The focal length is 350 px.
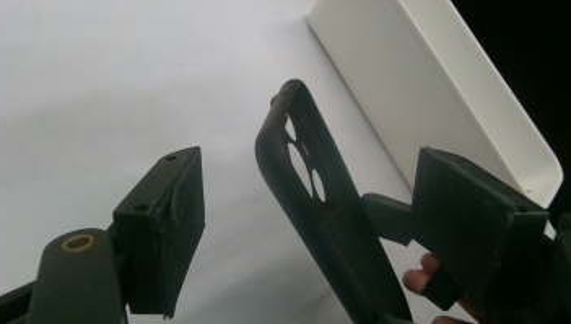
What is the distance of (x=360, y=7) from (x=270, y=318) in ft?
0.89

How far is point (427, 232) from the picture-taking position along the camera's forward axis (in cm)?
11.7

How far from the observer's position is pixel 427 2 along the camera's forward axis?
37.1cm

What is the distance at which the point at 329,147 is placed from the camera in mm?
180

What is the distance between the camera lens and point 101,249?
0.216 feet

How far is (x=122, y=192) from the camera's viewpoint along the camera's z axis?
0.21 m

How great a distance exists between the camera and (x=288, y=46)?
34.9 cm

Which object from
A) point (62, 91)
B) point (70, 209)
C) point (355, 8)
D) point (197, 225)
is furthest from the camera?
point (355, 8)

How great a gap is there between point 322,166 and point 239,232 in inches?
3.69

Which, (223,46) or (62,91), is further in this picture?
(223,46)

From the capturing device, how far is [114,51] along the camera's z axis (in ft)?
0.81

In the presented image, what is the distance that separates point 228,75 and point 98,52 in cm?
9.8

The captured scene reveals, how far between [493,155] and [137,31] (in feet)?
0.97

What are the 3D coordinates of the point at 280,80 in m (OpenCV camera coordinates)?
(-0.005, -0.074, 0.323)

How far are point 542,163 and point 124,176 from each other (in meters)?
0.39

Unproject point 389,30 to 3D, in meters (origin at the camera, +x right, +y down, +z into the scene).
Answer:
(0.090, -0.114, 0.311)

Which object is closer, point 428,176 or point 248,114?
point 428,176

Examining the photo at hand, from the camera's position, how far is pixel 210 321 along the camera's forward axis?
0.690 ft

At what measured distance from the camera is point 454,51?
0.37 m

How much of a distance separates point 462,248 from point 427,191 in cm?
2.8

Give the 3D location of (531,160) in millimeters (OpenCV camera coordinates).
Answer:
(248, -2, 363)

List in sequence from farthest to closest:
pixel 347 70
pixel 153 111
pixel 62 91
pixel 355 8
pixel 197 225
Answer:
1. pixel 347 70
2. pixel 355 8
3. pixel 153 111
4. pixel 62 91
5. pixel 197 225

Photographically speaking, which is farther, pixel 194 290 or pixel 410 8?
pixel 410 8
